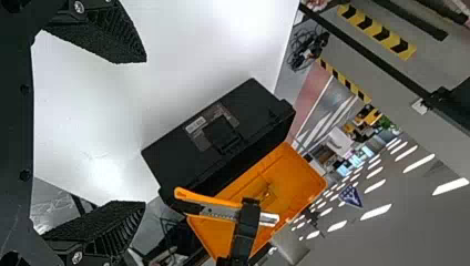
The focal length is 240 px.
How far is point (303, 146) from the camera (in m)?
6.771
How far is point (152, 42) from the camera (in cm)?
35.4
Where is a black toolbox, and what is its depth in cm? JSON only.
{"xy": [211, 149], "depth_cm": 52.3}
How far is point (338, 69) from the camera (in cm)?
263.3
